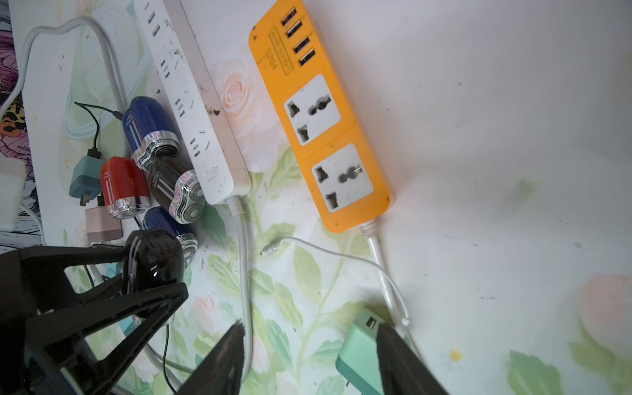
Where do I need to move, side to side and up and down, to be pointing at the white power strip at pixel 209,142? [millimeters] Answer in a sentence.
It needs 95 millimeters left and 46 millimeters up.
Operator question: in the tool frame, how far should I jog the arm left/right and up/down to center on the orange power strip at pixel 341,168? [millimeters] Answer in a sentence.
The sideways and vertical offset from the gripper's axis to the orange power strip at pixel 341,168 is 20 millimeters right and 42 millimeters up.
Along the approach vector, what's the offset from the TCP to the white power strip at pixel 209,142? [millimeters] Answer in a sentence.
It's 145 millimeters.
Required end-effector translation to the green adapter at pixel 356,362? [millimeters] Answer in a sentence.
That's 33 millimeters right, 80 millimeters down and 35 millimeters forward.
